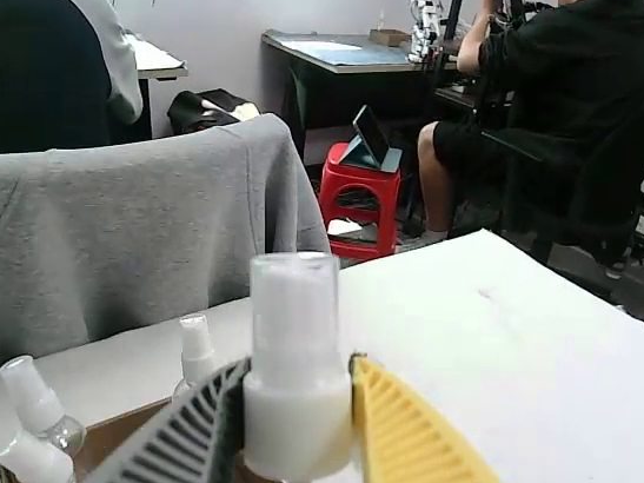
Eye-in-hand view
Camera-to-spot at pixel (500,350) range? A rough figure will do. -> That's 557 mm.
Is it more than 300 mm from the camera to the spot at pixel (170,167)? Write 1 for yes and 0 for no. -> 1
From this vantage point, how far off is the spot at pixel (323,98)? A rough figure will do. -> 2230 mm or so.
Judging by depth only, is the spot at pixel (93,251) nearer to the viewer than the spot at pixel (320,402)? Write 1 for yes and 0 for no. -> 0
